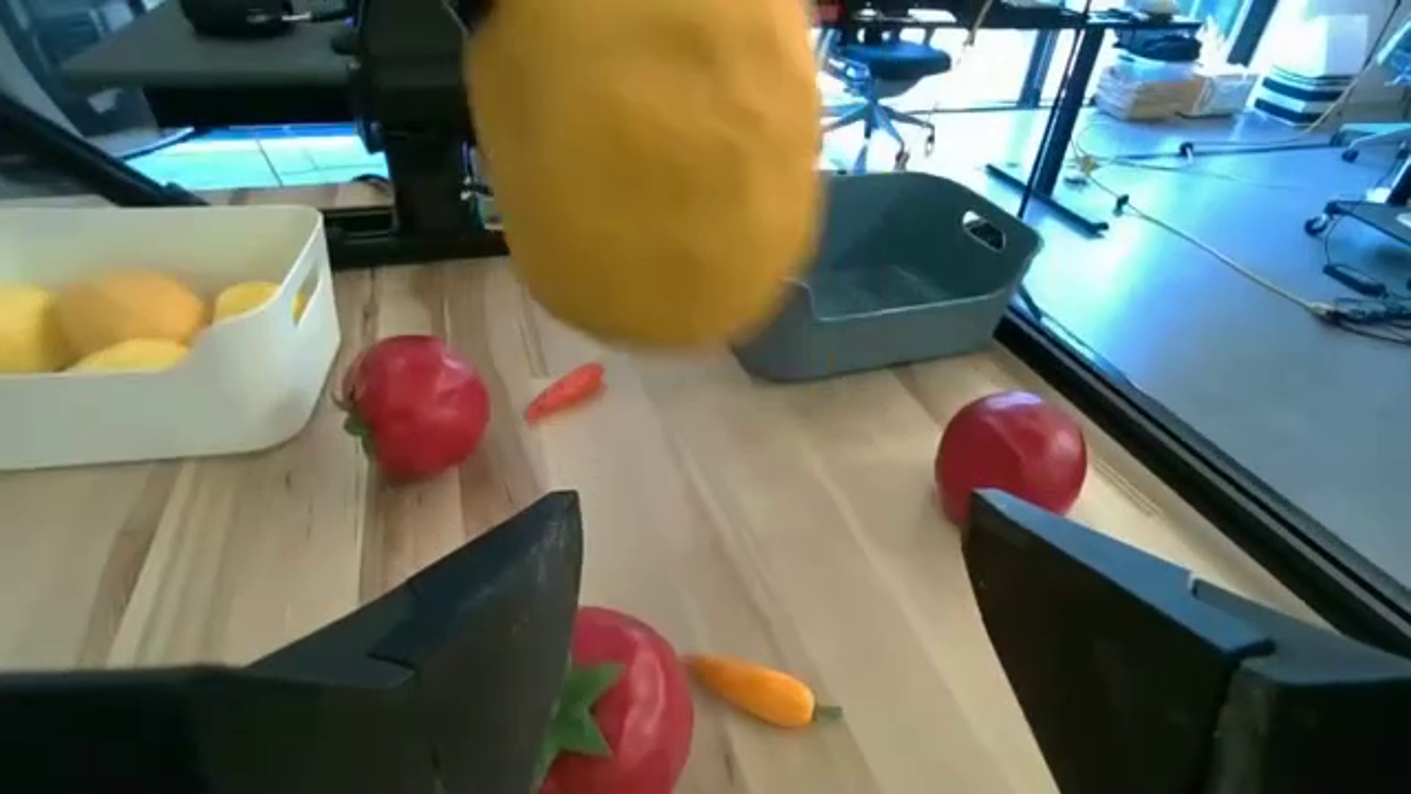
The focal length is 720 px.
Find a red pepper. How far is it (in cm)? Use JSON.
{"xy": [576, 387], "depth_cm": 41.2}
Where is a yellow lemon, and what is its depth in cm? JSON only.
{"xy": [36, 351], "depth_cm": 37.8}
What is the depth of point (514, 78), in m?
0.094
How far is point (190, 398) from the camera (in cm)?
33.5
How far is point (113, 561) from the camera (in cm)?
30.5
